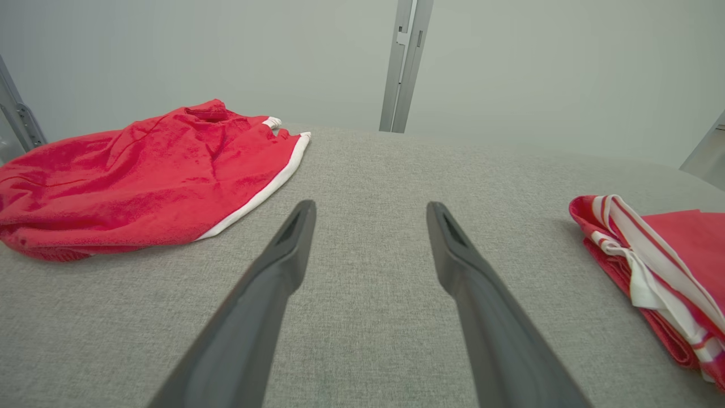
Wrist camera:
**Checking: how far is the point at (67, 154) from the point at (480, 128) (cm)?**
~83 cm

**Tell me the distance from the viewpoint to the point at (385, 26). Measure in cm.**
~63 cm

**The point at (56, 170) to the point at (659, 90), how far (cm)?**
~123 cm

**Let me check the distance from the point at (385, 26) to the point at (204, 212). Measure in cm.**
~60 cm

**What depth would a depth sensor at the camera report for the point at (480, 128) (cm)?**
~78 cm

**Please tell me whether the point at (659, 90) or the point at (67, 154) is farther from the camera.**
the point at (659, 90)

